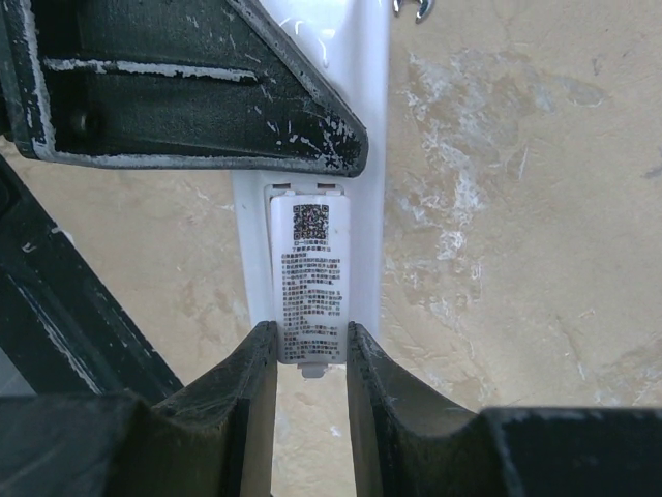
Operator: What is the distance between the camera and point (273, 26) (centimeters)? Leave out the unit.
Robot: 10.6
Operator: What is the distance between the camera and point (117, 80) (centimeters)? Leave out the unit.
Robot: 11.2
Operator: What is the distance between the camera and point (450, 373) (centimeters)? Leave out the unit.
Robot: 29.8
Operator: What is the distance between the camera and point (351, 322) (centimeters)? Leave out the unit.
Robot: 14.6
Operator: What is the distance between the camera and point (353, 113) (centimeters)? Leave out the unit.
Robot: 11.9
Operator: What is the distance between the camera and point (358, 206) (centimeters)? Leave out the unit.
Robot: 14.0
